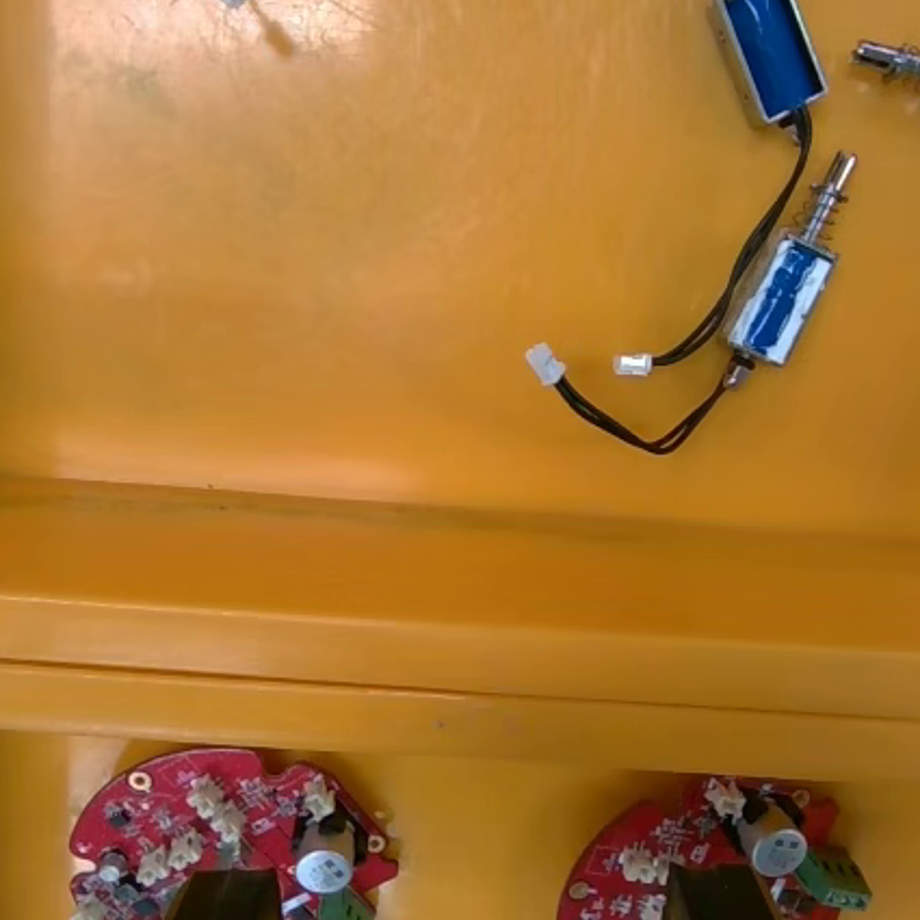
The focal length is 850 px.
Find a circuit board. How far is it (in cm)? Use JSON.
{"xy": [143, 823], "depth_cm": 24.4}
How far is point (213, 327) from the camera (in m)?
0.218
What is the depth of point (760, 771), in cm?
17.8
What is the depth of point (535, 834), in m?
0.256
